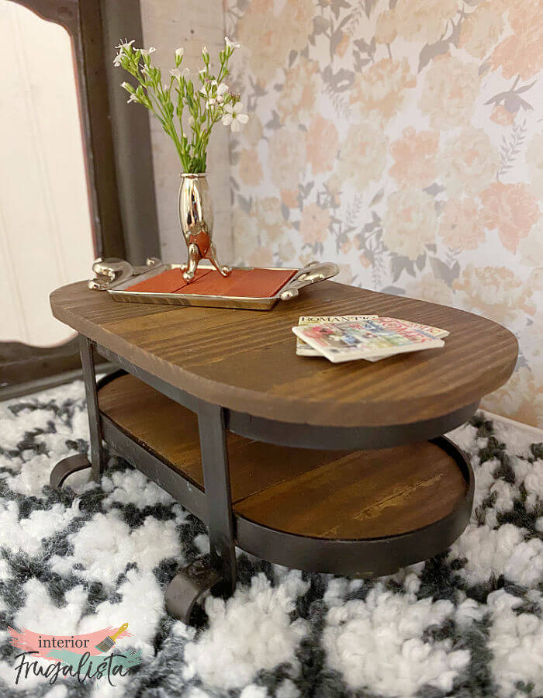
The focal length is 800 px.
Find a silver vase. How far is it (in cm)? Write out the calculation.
Position in the image: (197, 223)
Opposite edges: (191, 173), (193, 278)
Size in pixels = sqrt((193 - 191)^2 + (278 - 173)^2) = 105 px
Physical size ≈ 2.4 cm
Depth = focal length * physical size / size in pixels = 800 * 2.4 / 105 = 18.3 cm
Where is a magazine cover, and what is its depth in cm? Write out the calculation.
Position in the image: (365, 339)
Opposite edges: (292, 331), (443, 342)
Size in pixels = sqrt((443 - 292)^2 + (342 - 331)^2) = 151 px
Physical size ≈ 2.6 cm
Depth = focal length * physical size / size in pixels = 800 * 2.6 / 151 = 13.8 cm
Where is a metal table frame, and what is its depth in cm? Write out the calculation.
Position in the image: (221, 486)
Opposite edges: (60, 461), (460, 533)
Size in pixels = sqrt((460 - 60)^2 + (533 - 461)^2) = 406 px
Physical size ≈ 7.1 cm
Depth = focal length * physical size / size in pixels = 800 * 7.1 / 406 = 14.0 cm
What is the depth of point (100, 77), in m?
0.247
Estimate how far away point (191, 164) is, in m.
0.181
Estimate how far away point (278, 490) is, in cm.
15.0
